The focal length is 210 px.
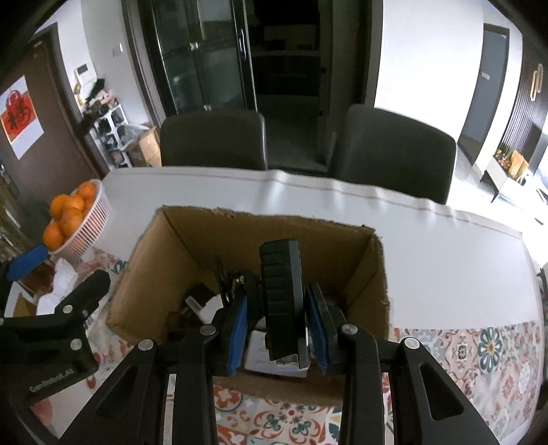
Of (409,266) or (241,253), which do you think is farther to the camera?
(409,266)

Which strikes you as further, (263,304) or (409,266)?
(409,266)

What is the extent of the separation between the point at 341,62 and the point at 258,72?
198.9cm

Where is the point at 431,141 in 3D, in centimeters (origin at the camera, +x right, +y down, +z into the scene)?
(44.0, -26.8, 43.9)

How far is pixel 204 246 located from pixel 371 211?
31.5 centimetres

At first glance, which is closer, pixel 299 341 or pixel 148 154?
pixel 299 341

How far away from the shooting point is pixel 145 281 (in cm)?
19.5

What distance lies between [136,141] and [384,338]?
1.820 meters

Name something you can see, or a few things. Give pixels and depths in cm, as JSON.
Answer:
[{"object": "cardboard box", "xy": [164, 274], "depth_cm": 23.0}]

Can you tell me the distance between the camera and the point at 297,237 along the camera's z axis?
205mm

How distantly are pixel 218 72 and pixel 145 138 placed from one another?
2.521ft

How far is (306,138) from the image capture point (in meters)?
1.849

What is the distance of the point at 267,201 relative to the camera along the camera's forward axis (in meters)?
0.417

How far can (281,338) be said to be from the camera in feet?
0.316

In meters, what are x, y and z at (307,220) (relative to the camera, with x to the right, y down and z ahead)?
(0.028, -0.013, 0.190)

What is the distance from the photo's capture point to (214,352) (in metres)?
0.067

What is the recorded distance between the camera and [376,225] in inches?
14.45

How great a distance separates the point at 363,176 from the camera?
1.871 feet
